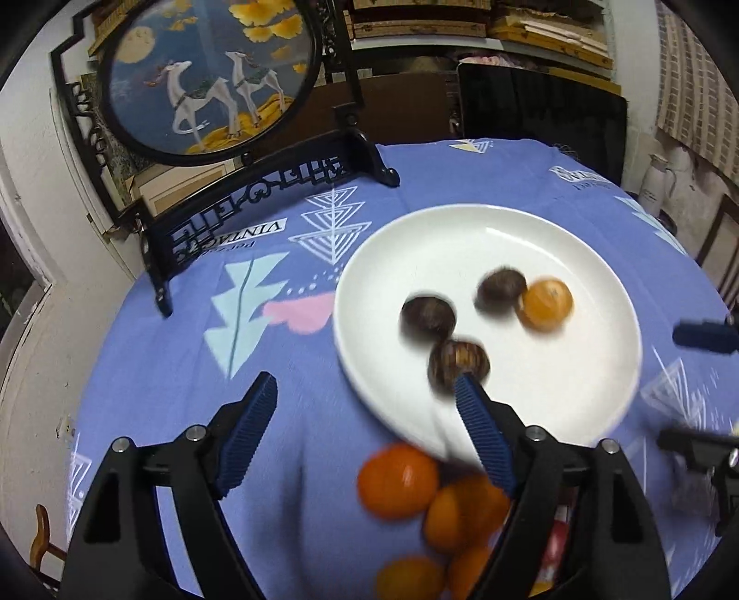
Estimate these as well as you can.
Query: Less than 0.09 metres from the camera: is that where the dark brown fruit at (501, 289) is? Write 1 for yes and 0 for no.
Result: 0
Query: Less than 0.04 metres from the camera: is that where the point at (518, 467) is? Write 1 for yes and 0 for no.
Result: 0
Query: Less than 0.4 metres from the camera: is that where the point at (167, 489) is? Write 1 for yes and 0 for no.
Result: 1
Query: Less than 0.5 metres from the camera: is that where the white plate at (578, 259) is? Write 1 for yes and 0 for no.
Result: 1
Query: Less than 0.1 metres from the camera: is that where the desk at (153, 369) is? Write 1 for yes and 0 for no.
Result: 0
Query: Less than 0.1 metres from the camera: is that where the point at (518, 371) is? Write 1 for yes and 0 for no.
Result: 0
